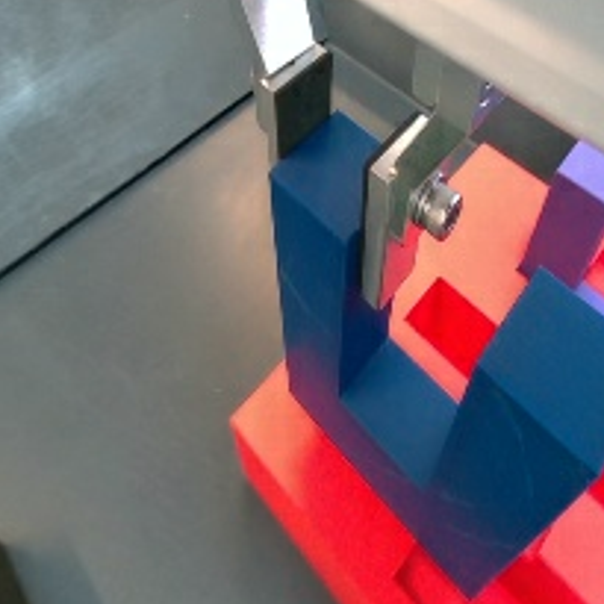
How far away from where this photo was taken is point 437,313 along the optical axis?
0.931 ft

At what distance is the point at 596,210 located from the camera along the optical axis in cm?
22.0

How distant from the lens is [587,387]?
101 millimetres

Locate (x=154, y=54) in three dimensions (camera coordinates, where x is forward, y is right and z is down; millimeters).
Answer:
(402, -125, -158)

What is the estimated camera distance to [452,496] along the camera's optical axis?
14.7 cm

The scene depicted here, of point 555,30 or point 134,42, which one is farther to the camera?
point 134,42

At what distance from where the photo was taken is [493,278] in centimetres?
26.6

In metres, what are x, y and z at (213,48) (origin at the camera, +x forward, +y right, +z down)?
(0.426, -0.080, -0.172)

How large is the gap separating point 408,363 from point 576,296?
3.12 inches

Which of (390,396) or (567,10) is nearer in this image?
(567,10)

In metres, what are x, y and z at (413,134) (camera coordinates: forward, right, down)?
(0.117, 0.028, -0.032)

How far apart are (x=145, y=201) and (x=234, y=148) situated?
0.273 feet

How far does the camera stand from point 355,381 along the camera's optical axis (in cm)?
18.2

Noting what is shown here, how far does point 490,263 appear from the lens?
0.271m

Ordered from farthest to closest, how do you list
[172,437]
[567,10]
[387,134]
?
[387,134], [172,437], [567,10]

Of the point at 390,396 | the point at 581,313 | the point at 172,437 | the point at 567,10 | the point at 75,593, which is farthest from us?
the point at 172,437

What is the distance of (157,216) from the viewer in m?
0.374

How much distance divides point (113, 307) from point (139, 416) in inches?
2.88

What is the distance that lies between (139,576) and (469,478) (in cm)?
19.2

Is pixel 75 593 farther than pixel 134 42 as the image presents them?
No

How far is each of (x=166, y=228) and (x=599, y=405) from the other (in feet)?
1.064

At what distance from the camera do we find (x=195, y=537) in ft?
0.832

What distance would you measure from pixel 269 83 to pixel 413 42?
1.066ft
